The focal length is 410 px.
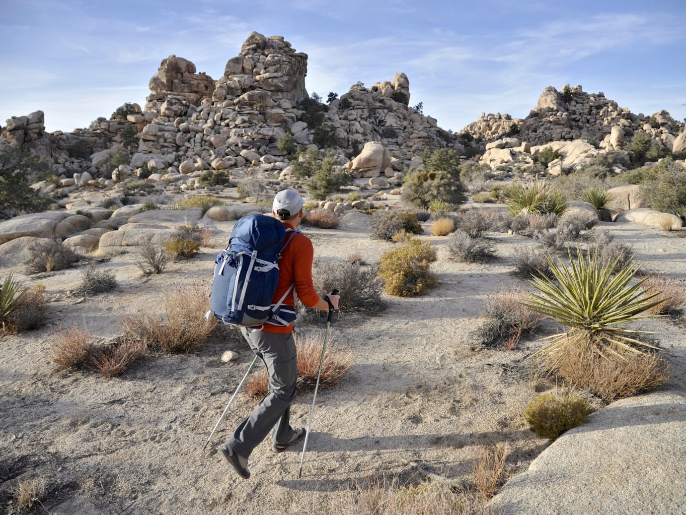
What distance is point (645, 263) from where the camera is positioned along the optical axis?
9446mm

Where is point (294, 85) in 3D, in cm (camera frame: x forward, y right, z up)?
(6283, -730, 2611)

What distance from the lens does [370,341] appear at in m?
6.34

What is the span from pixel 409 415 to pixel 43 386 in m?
4.53

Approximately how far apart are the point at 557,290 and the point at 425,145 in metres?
60.2

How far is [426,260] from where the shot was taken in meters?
9.18

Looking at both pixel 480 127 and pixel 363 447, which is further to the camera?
pixel 480 127

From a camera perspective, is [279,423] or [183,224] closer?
[279,423]

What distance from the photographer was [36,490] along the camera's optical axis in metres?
3.41

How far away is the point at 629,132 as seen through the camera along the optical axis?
2124 inches

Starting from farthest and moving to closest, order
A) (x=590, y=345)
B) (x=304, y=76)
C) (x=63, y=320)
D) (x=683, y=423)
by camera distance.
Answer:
(x=304, y=76) > (x=63, y=320) > (x=590, y=345) > (x=683, y=423)

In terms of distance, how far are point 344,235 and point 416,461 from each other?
1113cm

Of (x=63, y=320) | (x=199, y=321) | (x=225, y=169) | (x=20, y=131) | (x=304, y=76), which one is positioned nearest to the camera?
(x=199, y=321)

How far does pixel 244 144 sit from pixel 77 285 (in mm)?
43687

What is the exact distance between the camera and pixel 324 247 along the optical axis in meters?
12.7

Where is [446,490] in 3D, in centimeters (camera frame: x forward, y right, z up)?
(318, 81, -181)

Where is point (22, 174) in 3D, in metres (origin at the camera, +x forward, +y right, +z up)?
(21.61, -16.38, 4.24)

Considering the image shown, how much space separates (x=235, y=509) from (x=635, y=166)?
51.6 m

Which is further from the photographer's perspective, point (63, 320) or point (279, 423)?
point (63, 320)

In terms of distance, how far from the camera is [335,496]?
3335 millimetres

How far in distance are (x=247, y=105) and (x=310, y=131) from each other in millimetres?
9565

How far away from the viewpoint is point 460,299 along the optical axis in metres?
7.92

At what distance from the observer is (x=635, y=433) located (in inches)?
128
